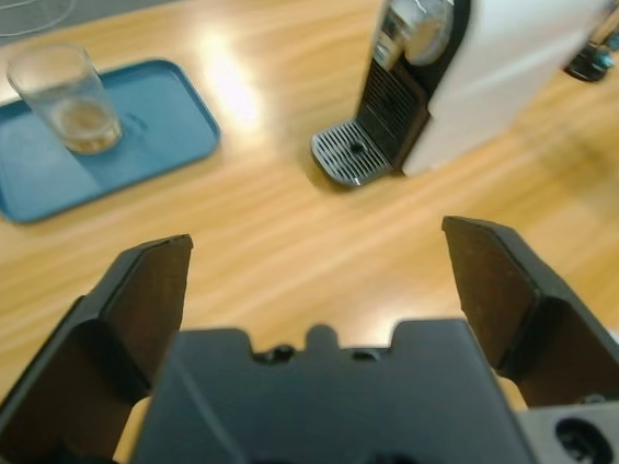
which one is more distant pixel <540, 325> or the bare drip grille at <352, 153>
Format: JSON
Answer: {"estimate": "bare drip grille at <352, 153>"}
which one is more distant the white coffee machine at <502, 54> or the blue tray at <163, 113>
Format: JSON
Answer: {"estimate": "blue tray"}
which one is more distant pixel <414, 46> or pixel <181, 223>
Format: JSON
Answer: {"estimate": "pixel <181, 223>"}
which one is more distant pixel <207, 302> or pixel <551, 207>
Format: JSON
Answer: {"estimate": "pixel <551, 207>"}
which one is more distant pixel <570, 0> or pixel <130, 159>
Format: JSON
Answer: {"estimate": "pixel <130, 159>"}
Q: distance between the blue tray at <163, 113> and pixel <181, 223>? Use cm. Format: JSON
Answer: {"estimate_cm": 15.5}
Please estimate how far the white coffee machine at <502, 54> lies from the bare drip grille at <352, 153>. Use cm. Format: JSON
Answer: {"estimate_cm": 16.6}
